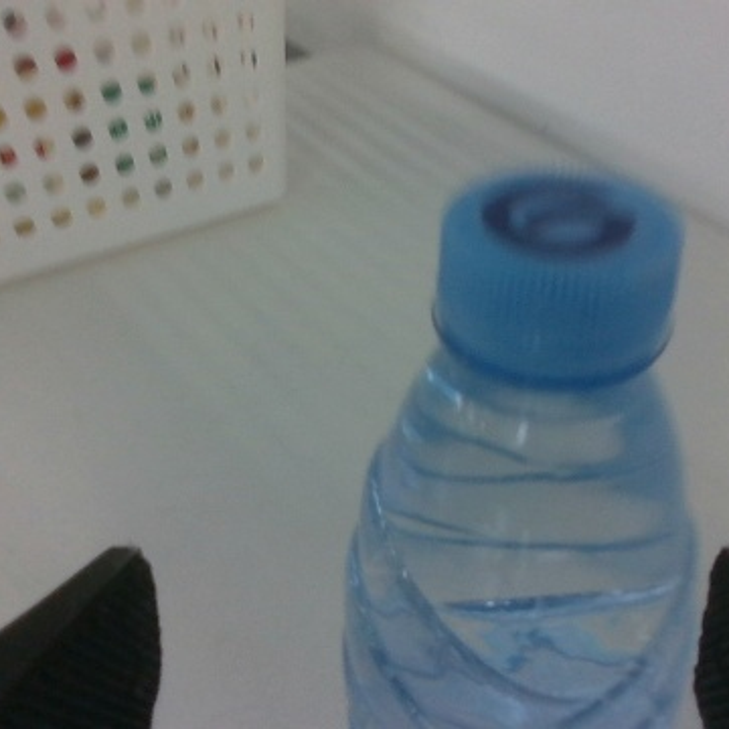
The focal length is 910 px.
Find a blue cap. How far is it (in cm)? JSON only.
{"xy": [559, 241], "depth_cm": 42.6}
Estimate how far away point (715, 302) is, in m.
0.385
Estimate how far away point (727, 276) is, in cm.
40.0
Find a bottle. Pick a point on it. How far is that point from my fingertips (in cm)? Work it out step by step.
Where the fingertips would meet: pixel (438, 608), depth ~ 11.9 cm
Bottle: pixel (519, 657), depth ~ 25.3 cm
Forward = object depth - fingertip depth = 25.3 - 11.9 = 13.4 cm
Right of the fingertips ~ 3.0 cm
Down from the fingertips ~ 4.9 cm
Total distance = sqrt(forward**2 + right**2 + down**2) = sqrt(13.4**2 + 3.0**2 + 4.9**2) = 14.6 cm
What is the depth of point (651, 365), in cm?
35.4
